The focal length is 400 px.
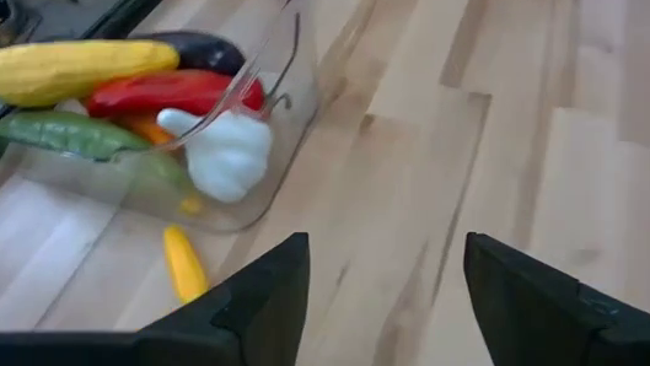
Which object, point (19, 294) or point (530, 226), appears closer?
point (530, 226)

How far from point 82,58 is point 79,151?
0.066m

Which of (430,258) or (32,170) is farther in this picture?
(32,170)

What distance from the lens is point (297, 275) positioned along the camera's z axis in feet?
0.295

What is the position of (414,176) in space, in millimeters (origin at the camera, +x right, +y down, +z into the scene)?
(62, -5, 271)

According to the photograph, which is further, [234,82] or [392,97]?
[392,97]

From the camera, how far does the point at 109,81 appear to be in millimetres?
290

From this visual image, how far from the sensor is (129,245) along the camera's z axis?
28.0 centimetres

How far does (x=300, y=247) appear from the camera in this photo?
9.6 centimetres

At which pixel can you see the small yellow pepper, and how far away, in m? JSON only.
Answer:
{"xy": [182, 263], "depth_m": 0.254}

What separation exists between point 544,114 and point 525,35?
9.1 centimetres

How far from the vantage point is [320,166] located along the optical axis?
0.289 meters

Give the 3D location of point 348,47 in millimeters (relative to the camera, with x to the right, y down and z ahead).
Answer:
(21, -121, 354)

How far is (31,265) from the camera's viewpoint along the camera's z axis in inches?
11.19

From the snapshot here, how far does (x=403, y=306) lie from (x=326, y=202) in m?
0.086

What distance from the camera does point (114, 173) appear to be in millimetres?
279

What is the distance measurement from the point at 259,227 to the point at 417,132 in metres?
0.132

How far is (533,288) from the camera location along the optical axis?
0.070m
